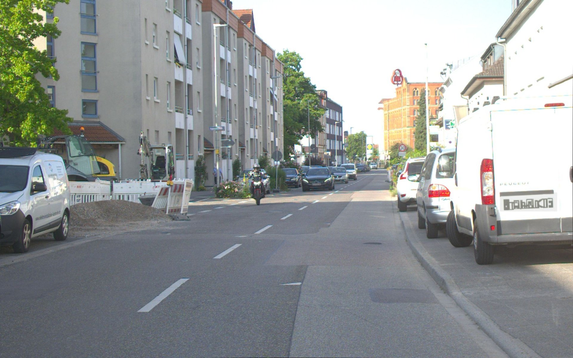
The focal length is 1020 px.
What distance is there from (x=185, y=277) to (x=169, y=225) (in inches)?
469

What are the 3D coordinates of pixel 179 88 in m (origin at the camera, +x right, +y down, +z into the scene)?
(-5.88, -4.82, 57.04)

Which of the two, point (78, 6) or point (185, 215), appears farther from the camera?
point (78, 6)

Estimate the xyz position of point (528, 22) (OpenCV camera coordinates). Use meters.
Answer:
(10.75, -6.70, 45.01)

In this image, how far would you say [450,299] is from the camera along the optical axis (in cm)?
1178

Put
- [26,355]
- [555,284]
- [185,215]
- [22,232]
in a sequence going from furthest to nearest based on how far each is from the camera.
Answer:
[185,215] > [22,232] > [555,284] > [26,355]

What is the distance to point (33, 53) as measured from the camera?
4026cm

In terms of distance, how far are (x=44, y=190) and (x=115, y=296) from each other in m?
7.24

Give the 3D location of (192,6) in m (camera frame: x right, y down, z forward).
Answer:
(-5.49, -9.93, 60.60)

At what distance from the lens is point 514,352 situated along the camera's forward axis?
8.48 m

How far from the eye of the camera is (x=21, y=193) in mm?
17773

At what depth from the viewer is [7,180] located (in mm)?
18404

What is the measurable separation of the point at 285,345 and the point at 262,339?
345mm

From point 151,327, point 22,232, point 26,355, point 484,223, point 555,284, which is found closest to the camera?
point 26,355

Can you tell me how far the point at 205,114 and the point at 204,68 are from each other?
2.83m

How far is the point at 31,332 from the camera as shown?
8993mm

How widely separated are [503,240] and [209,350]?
6.07 meters

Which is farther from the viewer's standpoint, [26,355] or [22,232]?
[22,232]

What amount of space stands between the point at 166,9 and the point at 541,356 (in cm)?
4718

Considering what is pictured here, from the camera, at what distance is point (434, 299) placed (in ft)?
38.6

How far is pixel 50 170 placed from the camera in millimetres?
19323

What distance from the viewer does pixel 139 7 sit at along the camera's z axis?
50167mm

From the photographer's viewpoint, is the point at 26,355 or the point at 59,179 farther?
the point at 59,179
